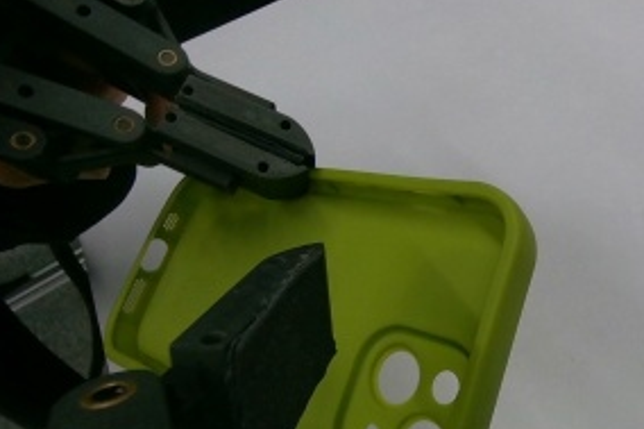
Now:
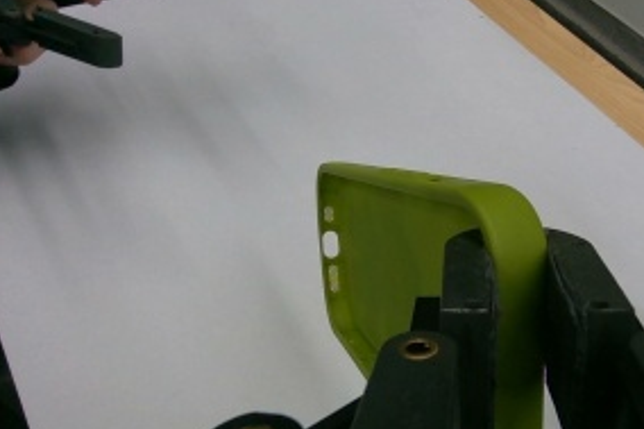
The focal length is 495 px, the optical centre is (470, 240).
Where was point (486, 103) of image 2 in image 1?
[633, 36]
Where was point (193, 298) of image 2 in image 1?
hidden
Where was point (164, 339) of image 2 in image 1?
hidden
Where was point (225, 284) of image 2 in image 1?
hidden
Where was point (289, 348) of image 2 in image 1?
hidden
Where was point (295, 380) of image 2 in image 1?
hidden
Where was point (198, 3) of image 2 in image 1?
[296, 8]
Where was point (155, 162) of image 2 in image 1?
hidden
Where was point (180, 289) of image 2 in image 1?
hidden
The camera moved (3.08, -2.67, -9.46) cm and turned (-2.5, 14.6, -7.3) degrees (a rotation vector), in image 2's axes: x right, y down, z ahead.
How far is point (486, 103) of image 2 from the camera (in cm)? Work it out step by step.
Same point in image 1: (633, 36)
Lens distortion: small
Without the rotation = (633, 36) rotated by (2.5, -14.6, 7.3) degrees = (528, 36)
Parallax in y = 36 - 103 = -67 px
Pixels from centre = 36 - 240 = -204 px
Depth = (focal length * move down - pixels from centre * move ahead) / parallax = (495 * (-2.67) - (-204) * (-9.46)) / (-67) = (-1321.65 - 1929.84) / (-67) = -3251.49 / (-67) = 48.5 cm
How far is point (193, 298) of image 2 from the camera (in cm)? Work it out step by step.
Same point in image 1: hidden, so can't triangulate
Depth: about 33.2 cm
